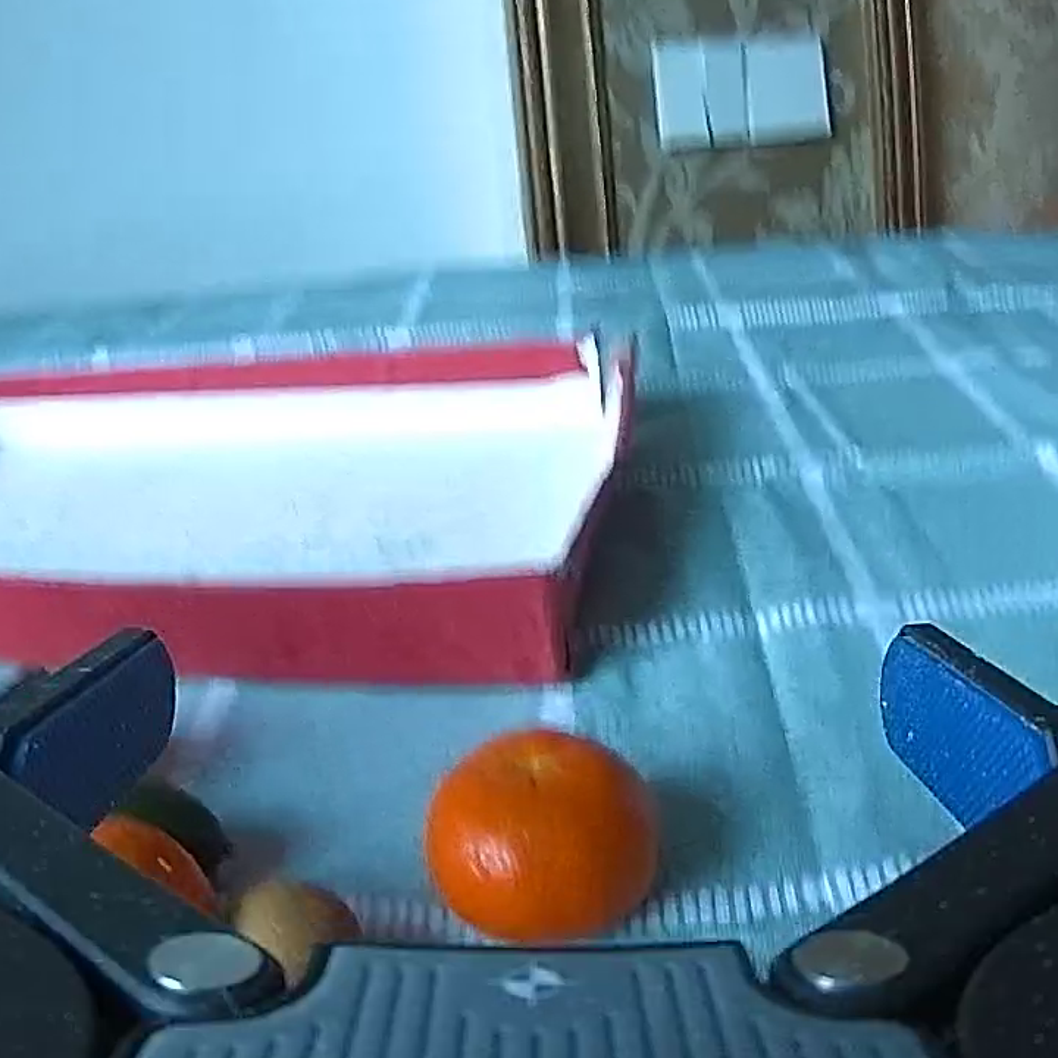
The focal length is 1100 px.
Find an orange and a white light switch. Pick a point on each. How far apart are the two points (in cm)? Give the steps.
Orange: pixel (544, 825), depth ≈ 18.1 cm
White light switch: pixel (781, 62), depth ≈ 97.5 cm
Offset across the image ≈ 43.7 cm
Depth offset = 97.5 - 18.1 = 79.4 cm
Straight-line distance = √(offset across the image² + depth offset²) = √(43.7² + 79.4²) = 90.6 cm
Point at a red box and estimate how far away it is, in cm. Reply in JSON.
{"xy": [373, 513], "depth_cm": 37.5}
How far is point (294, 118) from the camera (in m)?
0.960
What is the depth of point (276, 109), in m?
0.955
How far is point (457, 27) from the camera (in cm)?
97.0
